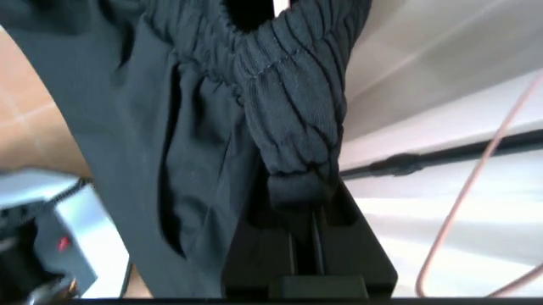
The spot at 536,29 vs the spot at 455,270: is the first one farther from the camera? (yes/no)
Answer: no
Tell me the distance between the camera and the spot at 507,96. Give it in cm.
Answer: 43.7
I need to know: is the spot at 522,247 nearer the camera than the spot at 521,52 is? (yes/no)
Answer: no
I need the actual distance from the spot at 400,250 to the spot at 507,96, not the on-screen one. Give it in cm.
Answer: 66.0
